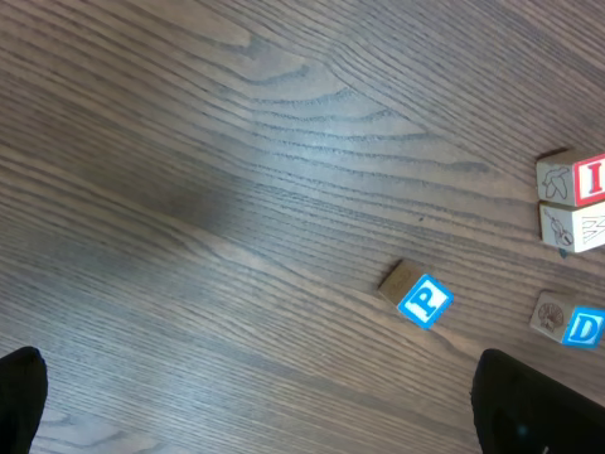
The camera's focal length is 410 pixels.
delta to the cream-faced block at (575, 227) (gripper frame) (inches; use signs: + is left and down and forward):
-8.6, 1.9, 6.9
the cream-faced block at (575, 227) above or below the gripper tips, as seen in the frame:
above
